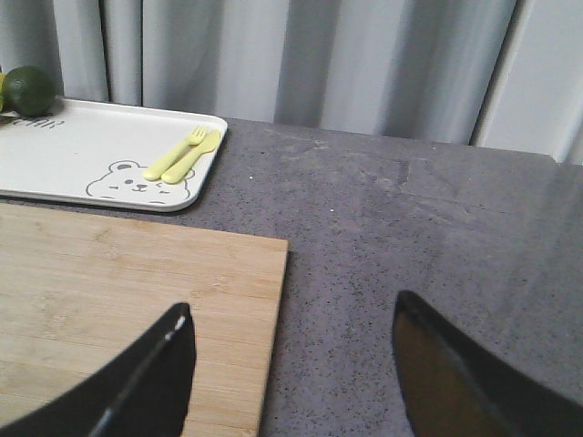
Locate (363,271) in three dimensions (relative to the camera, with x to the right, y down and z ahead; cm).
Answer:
(7.4, 6.2, 43.8)

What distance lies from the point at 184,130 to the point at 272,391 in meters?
0.456

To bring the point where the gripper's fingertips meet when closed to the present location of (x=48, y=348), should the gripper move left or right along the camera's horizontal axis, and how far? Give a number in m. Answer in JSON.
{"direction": "left", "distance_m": 0.170}

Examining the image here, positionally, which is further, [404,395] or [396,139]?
[396,139]

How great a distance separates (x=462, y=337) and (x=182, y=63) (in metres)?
0.723

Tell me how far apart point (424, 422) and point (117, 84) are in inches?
29.85

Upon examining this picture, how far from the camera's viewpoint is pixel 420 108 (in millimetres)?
726

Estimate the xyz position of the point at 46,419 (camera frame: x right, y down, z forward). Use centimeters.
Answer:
(-3.6, 3.1, 6.7)

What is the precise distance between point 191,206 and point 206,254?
111mm

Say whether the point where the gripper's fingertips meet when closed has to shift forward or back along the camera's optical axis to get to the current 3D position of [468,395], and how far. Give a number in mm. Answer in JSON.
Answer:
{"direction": "back", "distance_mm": 46}

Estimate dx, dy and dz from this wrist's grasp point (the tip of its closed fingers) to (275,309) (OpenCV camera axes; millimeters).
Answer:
(-14, 51, 246)

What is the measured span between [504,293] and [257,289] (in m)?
0.238

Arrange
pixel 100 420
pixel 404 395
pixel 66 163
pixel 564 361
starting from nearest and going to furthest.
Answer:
pixel 100 420, pixel 404 395, pixel 564 361, pixel 66 163

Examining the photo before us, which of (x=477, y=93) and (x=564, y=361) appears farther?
(x=477, y=93)

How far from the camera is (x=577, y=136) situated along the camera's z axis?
2.258ft

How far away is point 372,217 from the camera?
20.69 inches

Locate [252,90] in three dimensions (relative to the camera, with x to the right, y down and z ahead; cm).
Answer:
(-5.9, -19.3, 73.9)

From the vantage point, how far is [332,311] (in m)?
0.389

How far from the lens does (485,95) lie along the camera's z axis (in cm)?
70.3

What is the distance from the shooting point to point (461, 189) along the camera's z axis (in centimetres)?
60.2

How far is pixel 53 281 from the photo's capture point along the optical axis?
36.8 cm

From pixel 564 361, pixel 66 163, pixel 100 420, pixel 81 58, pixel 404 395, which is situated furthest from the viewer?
pixel 81 58

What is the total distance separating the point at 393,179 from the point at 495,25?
0.274m

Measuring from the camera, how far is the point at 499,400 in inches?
2.66

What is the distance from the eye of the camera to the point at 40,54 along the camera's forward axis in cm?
73.8

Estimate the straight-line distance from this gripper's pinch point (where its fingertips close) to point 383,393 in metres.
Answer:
0.241

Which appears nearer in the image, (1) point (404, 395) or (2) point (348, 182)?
(1) point (404, 395)
